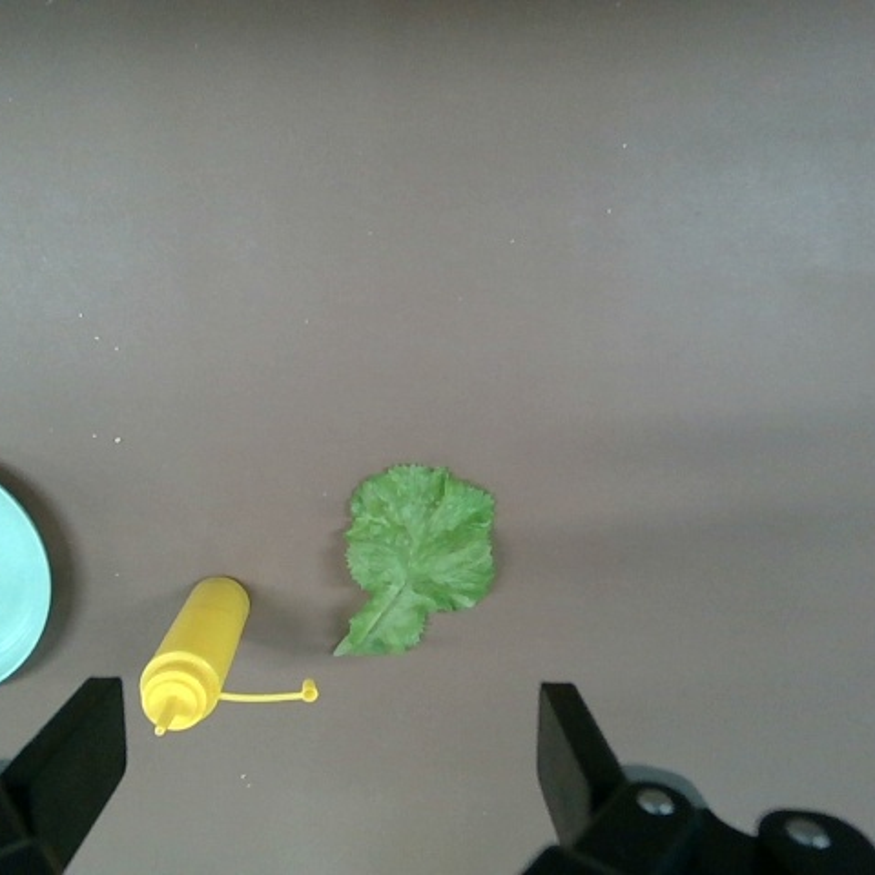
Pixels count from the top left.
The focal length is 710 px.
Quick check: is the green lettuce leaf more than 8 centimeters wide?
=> Yes.
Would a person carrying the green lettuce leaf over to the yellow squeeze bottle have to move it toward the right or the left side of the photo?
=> Left.
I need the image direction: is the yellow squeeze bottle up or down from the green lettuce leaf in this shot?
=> Down.
